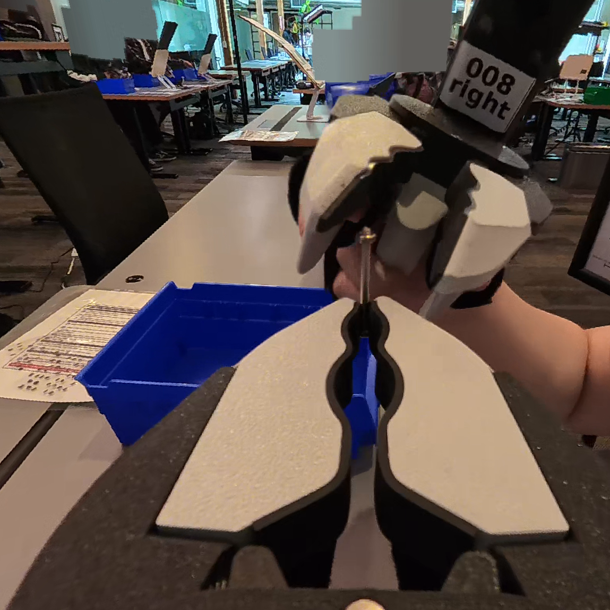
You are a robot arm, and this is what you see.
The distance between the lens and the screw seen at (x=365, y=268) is 134 millimeters.
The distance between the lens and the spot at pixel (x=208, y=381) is 95 millimeters.
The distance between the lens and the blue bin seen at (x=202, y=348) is 654 millimeters.
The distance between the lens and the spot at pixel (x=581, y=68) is 4203 millimeters.
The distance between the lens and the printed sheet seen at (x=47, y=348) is 683 millimeters.
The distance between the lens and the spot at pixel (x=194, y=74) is 5201 millimeters.
